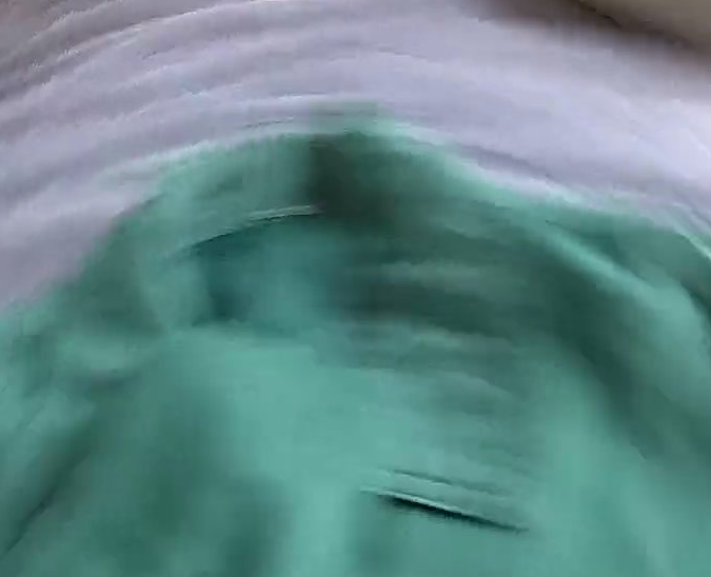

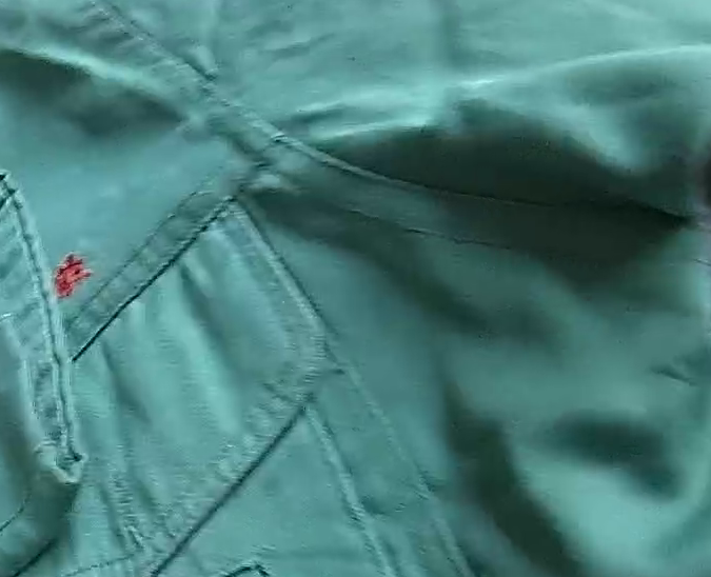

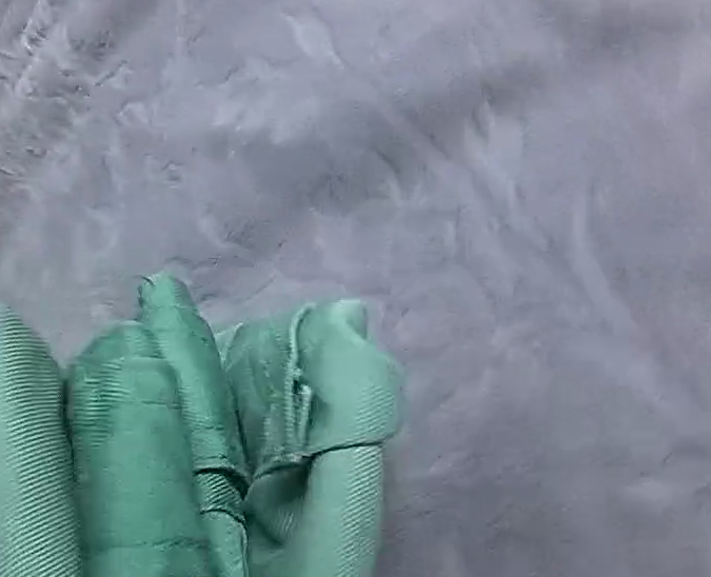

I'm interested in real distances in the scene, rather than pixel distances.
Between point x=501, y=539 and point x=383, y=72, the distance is 11 centimetres.
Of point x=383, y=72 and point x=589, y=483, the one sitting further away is point x=383, y=72.
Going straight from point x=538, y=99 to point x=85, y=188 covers 21 centimetres.
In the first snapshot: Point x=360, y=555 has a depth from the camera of 15 centimetres.
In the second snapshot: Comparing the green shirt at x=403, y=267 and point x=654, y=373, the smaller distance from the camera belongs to point x=654, y=373.
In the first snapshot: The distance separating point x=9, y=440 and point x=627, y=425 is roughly 19 centimetres.
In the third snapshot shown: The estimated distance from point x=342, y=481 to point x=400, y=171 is 9 centimetres.
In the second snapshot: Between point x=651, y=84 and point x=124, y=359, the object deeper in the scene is point x=124, y=359.
